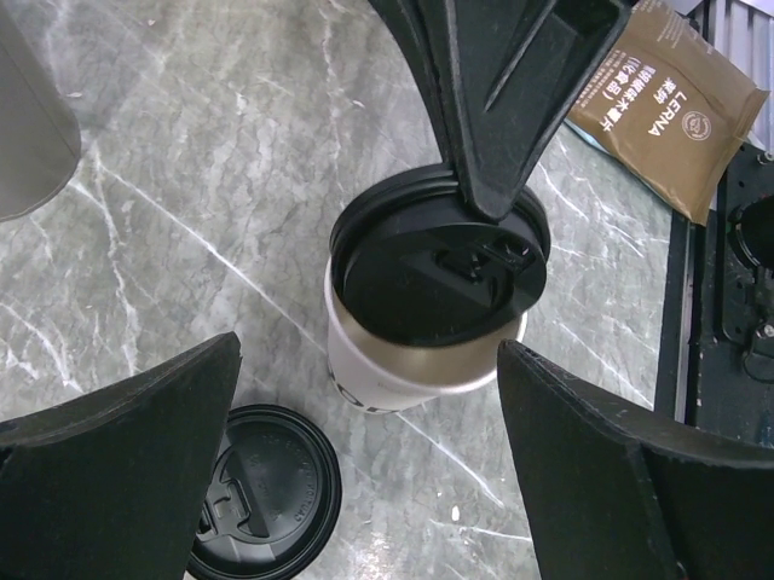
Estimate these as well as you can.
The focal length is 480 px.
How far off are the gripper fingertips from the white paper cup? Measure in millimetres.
54 mm from the fingertips.
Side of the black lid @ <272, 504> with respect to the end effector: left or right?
I'm going with left.
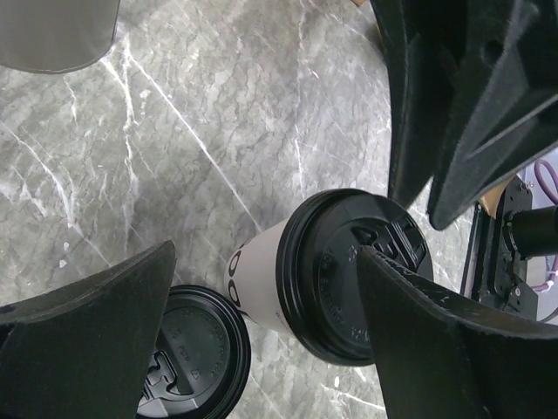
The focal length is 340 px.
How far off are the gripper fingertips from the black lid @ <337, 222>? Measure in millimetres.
37 mm from the fingertips.
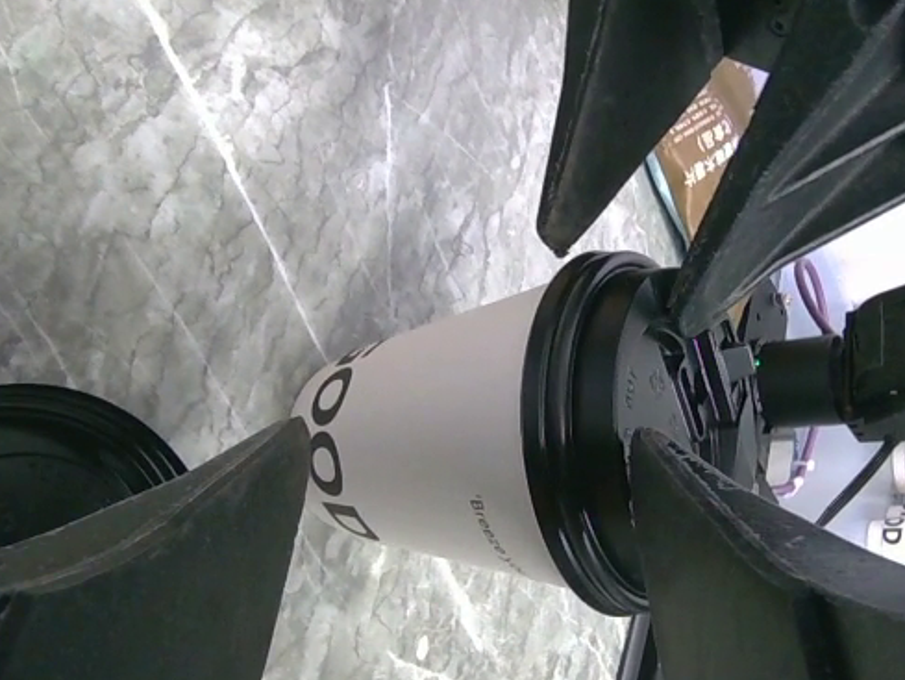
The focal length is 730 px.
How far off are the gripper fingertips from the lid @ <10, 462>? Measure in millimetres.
110 mm from the fingertips.
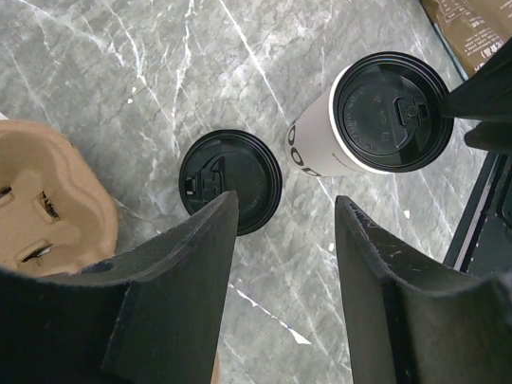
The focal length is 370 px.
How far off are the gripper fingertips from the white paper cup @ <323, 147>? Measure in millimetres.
143 mm from the fingertips.
